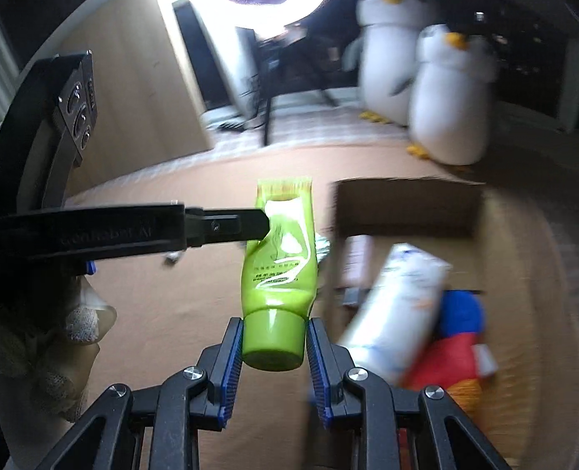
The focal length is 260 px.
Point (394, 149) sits 14 in from the camera.
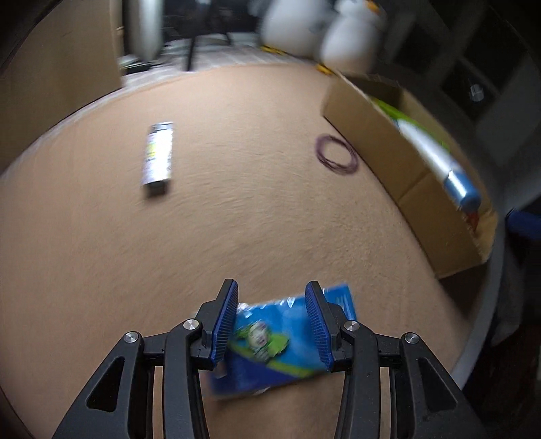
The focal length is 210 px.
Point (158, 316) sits 4 in from the camera.
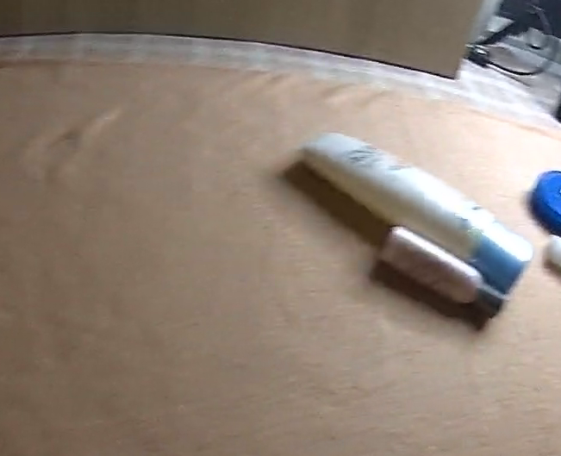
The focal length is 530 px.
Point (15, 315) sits 9 in from the camera.
